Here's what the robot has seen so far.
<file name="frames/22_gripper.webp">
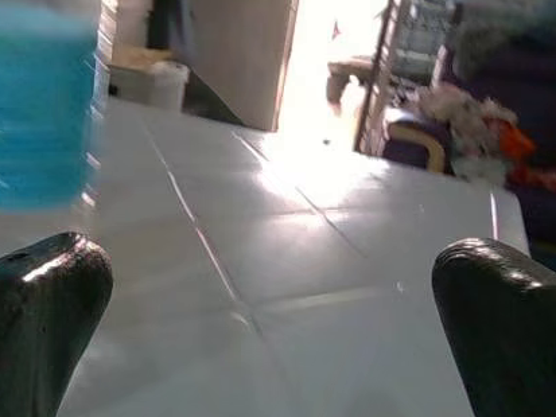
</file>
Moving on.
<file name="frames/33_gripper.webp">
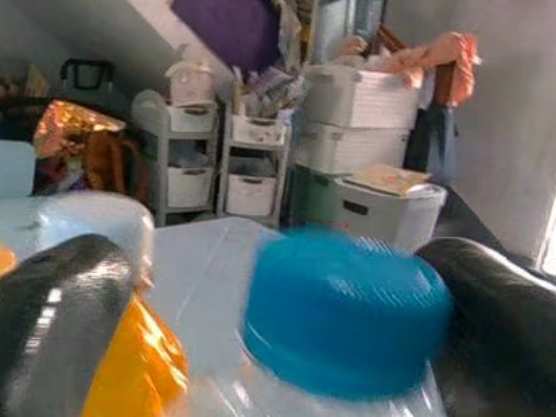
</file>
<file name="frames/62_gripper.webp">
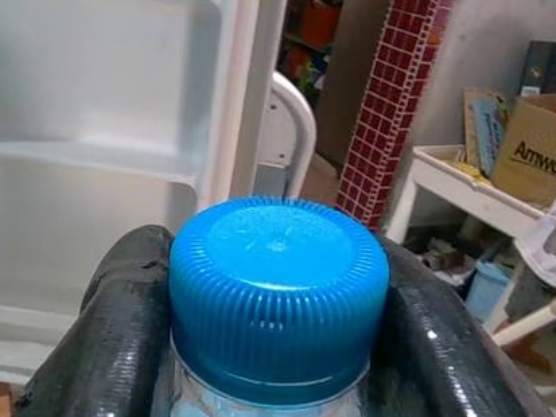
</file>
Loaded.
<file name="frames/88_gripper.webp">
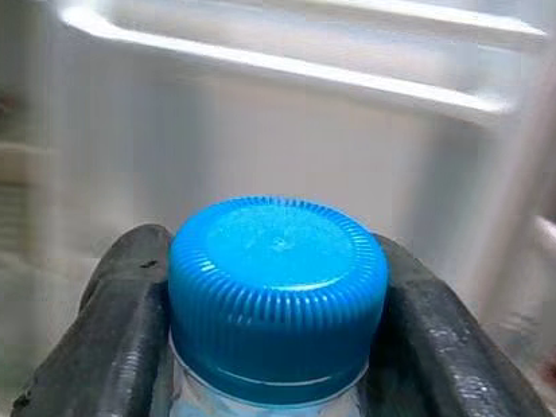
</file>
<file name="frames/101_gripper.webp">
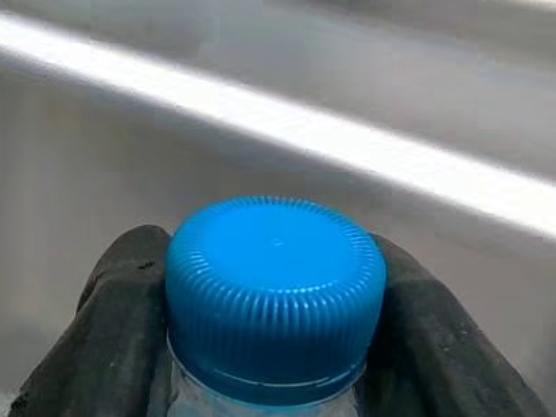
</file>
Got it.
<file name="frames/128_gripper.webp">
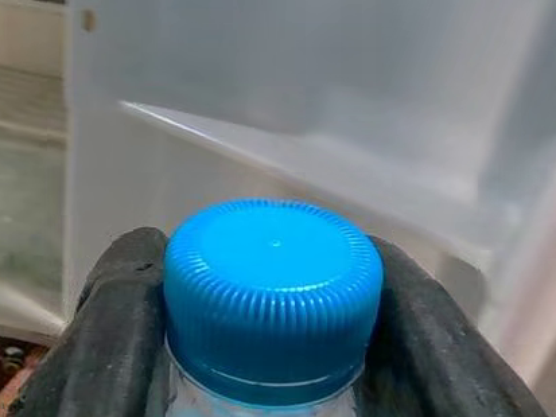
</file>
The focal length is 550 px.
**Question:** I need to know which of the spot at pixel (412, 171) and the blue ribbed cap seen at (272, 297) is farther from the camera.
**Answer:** the spot at pixel (412, 171)

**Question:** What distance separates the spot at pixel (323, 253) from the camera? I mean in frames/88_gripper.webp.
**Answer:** 2.9 inches

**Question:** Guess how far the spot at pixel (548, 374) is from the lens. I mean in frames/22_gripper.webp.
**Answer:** 2.8 inches

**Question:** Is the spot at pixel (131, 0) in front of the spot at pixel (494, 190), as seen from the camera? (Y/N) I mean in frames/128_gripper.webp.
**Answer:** N

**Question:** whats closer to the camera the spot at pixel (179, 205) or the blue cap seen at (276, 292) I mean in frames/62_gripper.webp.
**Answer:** the blue cap seen at (276, 292)

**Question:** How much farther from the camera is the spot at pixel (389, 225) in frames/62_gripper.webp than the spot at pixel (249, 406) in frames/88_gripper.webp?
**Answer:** 67.3 inches

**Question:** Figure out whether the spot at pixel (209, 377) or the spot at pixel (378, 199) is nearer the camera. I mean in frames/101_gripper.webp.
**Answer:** the spot at pixel (209, 377)

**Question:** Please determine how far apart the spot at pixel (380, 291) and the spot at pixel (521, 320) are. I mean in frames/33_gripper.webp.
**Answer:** 0.7 inches

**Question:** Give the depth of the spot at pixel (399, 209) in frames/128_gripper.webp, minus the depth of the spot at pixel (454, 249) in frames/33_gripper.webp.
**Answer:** 8.7 inches

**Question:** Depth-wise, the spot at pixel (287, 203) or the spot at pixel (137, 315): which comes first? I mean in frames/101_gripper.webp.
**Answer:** the spot at pixel (137, 315)

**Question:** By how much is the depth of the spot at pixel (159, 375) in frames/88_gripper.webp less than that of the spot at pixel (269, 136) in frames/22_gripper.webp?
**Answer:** 23.2 inches

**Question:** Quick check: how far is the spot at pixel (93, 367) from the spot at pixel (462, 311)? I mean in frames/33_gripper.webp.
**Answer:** 2.2 inches

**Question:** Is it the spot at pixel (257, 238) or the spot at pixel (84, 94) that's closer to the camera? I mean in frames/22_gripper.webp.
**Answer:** the spot at pixel (84, 94)

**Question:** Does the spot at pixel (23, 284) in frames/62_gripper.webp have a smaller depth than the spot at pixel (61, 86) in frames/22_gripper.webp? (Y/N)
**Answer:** N

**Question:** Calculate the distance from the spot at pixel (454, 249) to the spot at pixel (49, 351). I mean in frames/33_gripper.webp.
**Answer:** 2.7 inches

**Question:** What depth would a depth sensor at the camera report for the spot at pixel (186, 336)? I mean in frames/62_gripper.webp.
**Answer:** 2.8 inches

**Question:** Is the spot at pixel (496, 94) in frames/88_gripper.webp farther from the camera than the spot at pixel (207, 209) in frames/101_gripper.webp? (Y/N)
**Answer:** Y

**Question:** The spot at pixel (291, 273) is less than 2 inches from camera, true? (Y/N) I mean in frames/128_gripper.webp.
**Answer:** N

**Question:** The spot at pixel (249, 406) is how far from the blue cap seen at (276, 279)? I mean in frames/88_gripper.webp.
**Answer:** 0.7 inches

